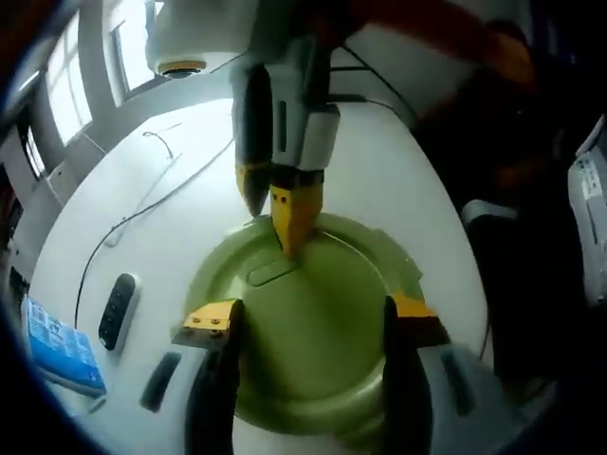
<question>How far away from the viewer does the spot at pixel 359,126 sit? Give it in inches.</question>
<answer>18.3 in</answer>
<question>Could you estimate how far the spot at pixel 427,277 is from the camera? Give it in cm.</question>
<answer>20.0 cm</answer>
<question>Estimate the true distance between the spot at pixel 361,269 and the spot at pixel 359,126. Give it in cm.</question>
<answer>44.3 cm</answer>
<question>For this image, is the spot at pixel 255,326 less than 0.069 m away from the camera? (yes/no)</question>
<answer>no</answer>
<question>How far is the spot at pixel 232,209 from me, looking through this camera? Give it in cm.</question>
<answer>27.5 cm</answer>
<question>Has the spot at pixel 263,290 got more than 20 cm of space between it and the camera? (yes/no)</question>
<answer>no</answer>
